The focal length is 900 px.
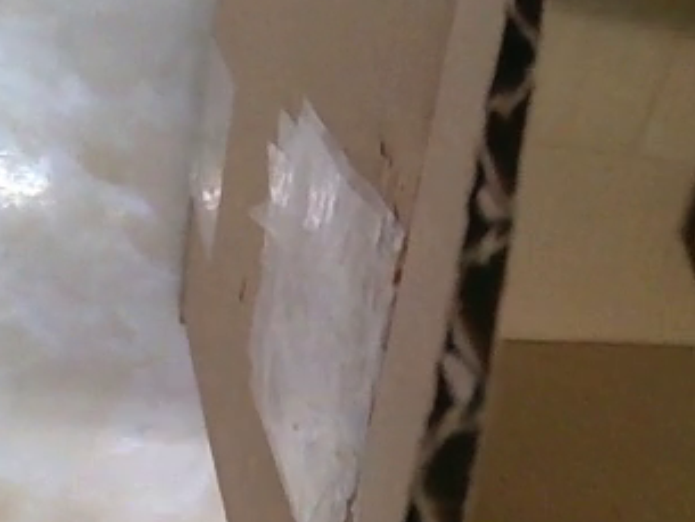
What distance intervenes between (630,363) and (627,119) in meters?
0.079

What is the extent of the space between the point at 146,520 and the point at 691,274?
201mm

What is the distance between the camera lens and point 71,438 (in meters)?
0.272

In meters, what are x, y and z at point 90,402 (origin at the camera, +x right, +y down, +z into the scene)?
(-0.079, 0.043, 0.272)

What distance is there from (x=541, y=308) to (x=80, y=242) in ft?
0.482

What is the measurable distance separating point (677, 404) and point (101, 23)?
0.204 meters

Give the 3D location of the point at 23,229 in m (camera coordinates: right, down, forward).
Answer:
(-0.093, -0.009, 0.261)

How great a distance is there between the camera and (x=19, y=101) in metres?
0.256

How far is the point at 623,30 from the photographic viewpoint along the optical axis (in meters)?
0.274

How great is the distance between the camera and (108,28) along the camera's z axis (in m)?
0.260

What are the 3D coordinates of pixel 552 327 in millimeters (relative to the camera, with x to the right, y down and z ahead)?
(69, 22, 299)

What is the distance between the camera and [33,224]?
26.2cm

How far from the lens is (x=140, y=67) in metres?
0.264

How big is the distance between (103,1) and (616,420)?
18.8cm

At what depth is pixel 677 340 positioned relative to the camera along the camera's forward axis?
313 millimetres

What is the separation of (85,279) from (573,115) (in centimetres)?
15.6

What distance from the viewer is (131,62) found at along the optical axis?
26.3 cm

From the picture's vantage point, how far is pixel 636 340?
31.0cm
